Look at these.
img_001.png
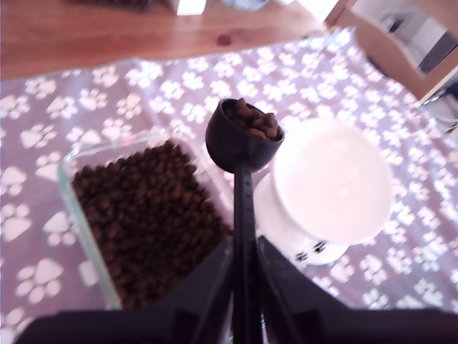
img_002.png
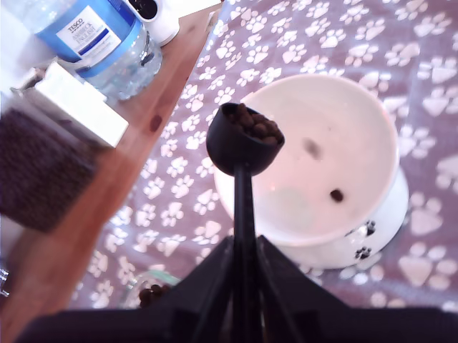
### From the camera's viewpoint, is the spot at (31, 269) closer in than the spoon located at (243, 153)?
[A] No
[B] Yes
[A] No

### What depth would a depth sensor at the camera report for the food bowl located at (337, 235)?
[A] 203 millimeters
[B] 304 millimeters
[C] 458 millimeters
[A] 203 millimeters

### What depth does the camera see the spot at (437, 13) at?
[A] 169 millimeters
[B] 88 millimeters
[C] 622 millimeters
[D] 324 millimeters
[D] 324 millimeters

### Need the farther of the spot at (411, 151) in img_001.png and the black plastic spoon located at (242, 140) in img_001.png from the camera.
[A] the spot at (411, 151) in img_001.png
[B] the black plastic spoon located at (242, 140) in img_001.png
[A] the spot at (411, 151) in img_001.png

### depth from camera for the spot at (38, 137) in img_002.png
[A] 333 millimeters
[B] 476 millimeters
[B] 476 millimeters

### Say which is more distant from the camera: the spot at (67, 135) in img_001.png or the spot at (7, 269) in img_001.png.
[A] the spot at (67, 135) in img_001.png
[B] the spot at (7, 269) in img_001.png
[A] the spot at (67, 135) in img_001.png

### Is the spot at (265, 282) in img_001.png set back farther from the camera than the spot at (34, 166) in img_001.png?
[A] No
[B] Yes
[A] No

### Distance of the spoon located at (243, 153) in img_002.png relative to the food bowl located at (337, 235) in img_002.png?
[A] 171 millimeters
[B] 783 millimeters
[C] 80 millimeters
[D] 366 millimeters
[C] 80 millimeters

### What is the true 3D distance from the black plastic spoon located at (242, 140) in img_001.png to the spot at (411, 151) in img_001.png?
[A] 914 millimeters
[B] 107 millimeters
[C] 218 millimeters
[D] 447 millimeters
[D] 447 millimeters

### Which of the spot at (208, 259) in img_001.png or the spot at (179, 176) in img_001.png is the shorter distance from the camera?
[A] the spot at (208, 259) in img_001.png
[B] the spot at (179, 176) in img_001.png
[A] the spot at (208, 259) in img_001.png

